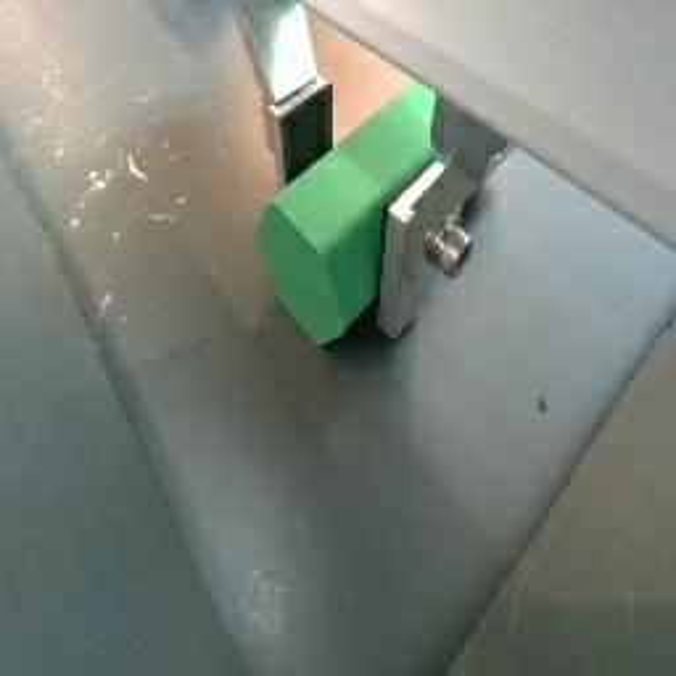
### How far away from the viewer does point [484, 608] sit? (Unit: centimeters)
11.0 centimeters

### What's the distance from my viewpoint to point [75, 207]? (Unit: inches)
6.4 inches

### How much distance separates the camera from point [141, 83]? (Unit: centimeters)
19.6 centimeters

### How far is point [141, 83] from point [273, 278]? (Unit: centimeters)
11.5 centimeters

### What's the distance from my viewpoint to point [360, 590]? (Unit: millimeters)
111 millimeters

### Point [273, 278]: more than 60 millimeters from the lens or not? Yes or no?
Yes

